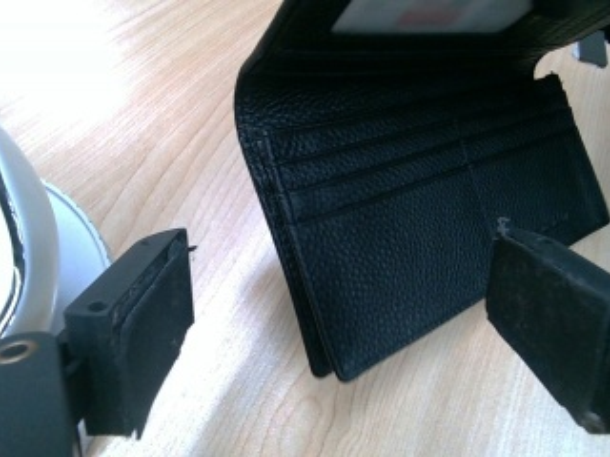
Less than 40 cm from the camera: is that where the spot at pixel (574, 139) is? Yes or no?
Yes.
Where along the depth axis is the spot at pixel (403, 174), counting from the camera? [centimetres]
15.7
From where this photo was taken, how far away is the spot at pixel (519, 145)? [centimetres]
19.7
